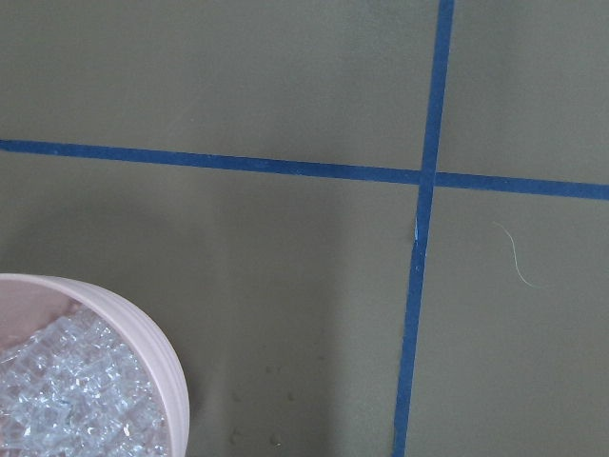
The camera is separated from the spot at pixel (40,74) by 352 millimeters.
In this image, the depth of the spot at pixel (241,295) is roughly 337 millimeters.
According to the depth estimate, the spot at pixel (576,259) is 304 millimeters from the camera.
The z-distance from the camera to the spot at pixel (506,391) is 314 millimeters.
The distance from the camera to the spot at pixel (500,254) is 311 millimeters.
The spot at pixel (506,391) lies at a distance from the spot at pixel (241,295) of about 205 millimeters.
